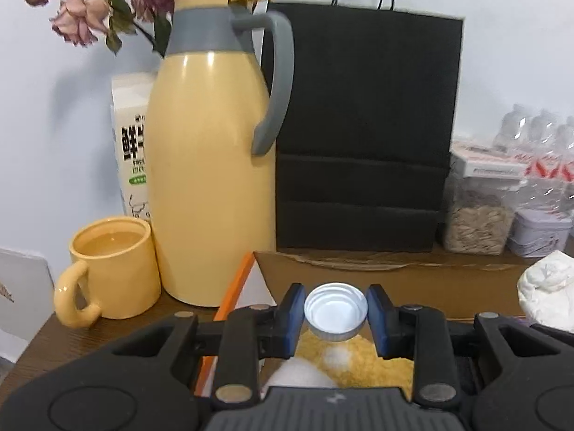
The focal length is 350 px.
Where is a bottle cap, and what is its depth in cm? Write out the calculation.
Position in the image: (336, 311)
Opposite edges: (336, 282), (336, 342)
Size in the image = 342 - 282 = 60 px
Actual size ≈ 2.4 cm
Distance from the camera = focal length · actual size / size in the image = 350 · 2.4 / 60 = 14.0 cm
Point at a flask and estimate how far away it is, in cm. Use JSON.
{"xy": [209, 156], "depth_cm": 28.8}
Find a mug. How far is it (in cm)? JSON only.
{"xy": [111, 268], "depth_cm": 27.7}
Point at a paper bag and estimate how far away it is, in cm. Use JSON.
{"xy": [363, 128], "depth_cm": 43.9}
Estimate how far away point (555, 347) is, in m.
0.07
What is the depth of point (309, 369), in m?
0.21
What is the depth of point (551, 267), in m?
0.17
